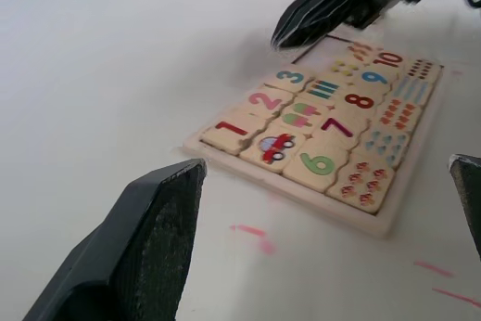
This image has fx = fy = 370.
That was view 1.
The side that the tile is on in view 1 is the right.
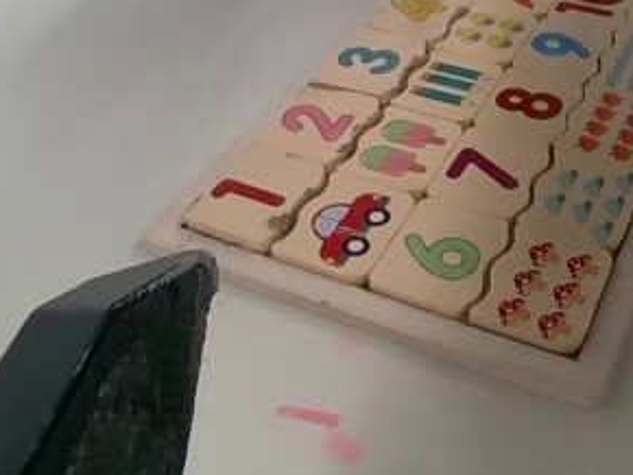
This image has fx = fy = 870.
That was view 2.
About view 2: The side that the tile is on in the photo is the right.
